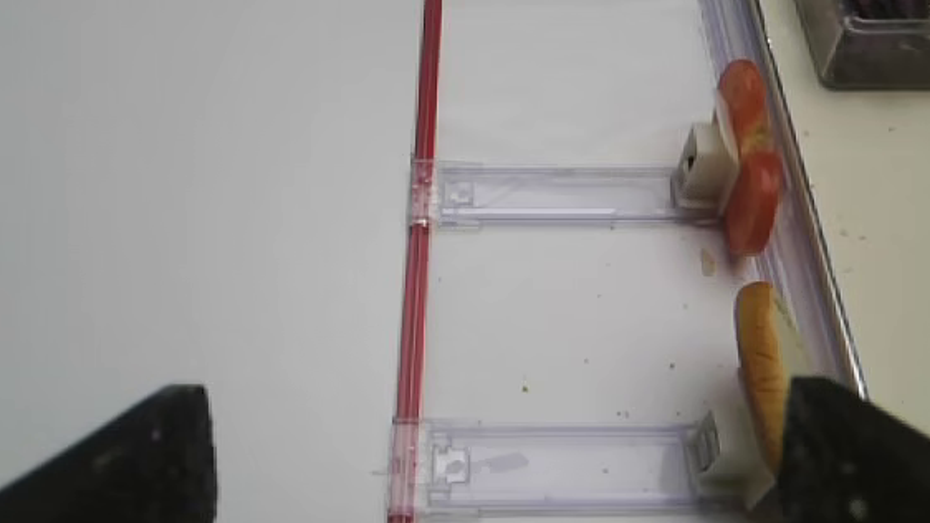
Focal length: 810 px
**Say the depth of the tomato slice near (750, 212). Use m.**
That's 0.347 metres.

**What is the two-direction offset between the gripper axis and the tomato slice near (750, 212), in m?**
Shift 0.111 metres right and 0.042 metres down.

